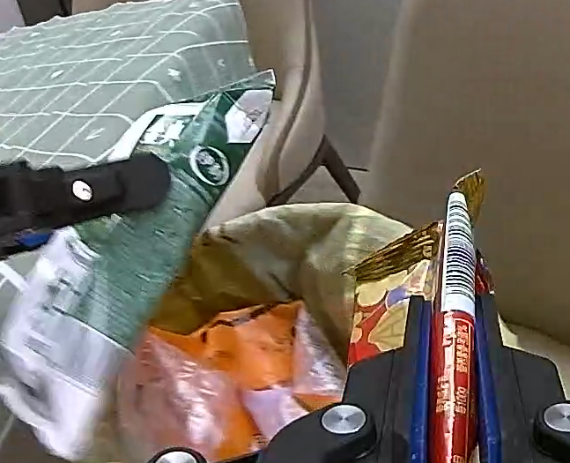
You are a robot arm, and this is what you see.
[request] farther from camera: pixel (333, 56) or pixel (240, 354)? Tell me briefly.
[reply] I'd go with pixel (333, 56).
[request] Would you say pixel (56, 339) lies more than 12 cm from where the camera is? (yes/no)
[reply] Yes.
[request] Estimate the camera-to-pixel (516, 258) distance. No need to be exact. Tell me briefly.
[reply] Pixel (516, 258) sits about 44 cm away.
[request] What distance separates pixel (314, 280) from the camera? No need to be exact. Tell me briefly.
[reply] Estimated at 34 cm.
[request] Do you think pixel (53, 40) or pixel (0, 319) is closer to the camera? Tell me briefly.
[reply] The closer one is pixel (0, 319).
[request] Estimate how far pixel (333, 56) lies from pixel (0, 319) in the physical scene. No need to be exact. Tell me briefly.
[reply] approx 121 cm
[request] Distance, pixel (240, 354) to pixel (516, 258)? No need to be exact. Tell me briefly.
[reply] Just about 26 cm.
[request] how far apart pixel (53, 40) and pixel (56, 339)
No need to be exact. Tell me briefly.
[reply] Close to 64 cm.
